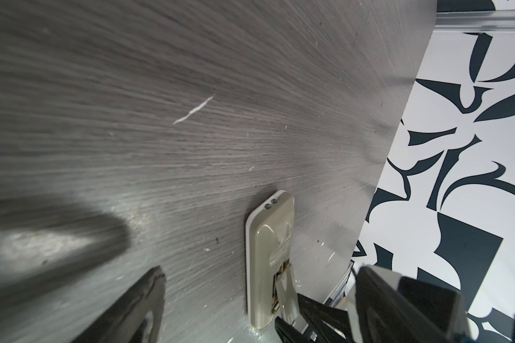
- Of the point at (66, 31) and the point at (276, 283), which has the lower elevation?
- The point at (66, 31).
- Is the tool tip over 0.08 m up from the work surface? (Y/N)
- N.
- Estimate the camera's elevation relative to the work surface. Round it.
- Around 0.09 m.
